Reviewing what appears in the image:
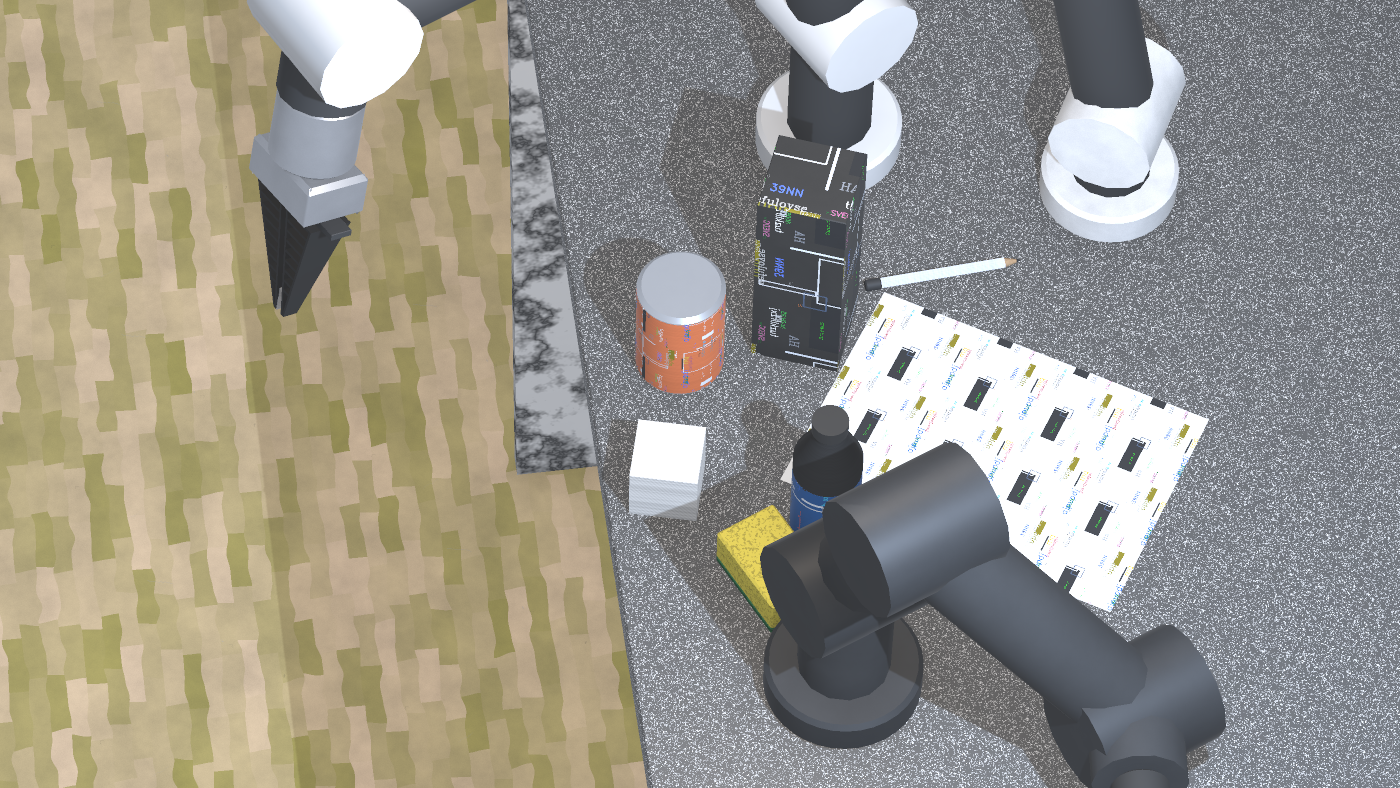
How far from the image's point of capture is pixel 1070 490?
4994 mm

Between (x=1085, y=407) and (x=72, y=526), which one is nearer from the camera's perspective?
(x=1085, y=407)

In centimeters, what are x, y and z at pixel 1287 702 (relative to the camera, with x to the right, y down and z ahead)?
(47.5, 24.9, 488.4)

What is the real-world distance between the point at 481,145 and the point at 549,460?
40.7cm

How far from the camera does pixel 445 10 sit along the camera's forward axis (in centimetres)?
466.9

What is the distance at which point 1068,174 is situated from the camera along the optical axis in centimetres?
513.2

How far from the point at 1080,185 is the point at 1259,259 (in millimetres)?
165

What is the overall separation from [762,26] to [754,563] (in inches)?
22.85

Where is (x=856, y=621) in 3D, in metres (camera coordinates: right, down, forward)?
(0.122, 0.177, 4.711)

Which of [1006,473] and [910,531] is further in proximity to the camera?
[1006,473]

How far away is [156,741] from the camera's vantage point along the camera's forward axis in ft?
19.05

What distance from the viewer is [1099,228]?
5116 mm

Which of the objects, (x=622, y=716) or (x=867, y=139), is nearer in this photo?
(x=867, y=139)

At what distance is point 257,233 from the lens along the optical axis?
6143mm

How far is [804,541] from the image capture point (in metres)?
4.71

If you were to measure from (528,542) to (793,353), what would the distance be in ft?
3.09

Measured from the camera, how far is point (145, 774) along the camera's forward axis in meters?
5.79
